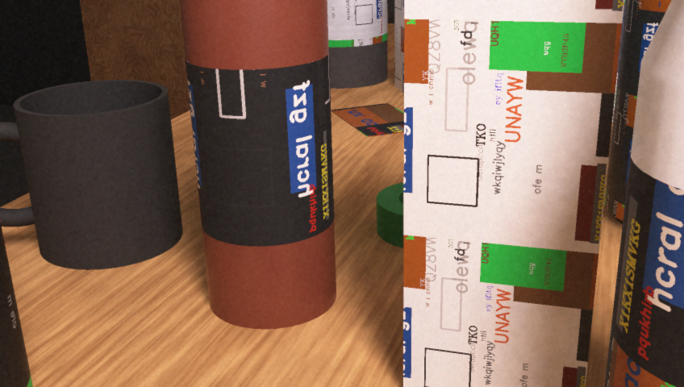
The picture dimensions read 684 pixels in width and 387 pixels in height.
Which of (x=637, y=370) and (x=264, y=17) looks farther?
(x=264, y=17)

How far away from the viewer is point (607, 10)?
0.753ft

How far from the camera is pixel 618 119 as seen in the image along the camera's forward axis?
1.391 feet

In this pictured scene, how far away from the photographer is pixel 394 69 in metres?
0.833

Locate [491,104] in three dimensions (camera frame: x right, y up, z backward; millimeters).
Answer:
(47, 28, -249)

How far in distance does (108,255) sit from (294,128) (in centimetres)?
14.4

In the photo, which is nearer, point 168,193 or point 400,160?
point 168,193

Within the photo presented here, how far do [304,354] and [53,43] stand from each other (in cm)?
352.2

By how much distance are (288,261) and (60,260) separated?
14.2 centimetres

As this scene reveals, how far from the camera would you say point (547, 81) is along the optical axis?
0.242 meters

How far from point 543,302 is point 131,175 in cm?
22.0

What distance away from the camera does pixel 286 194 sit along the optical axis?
12.78 inches

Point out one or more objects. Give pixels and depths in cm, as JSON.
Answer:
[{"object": "card", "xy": [373, 118], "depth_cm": 65.3}]

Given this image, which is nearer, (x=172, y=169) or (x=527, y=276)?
(x=527, y=276)

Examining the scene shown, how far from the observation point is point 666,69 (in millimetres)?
174

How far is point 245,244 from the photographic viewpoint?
33.1cm

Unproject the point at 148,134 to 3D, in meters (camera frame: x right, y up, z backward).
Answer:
(-0.098, 0.030, -0.396)

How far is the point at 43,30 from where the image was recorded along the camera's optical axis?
352.1 centimetres
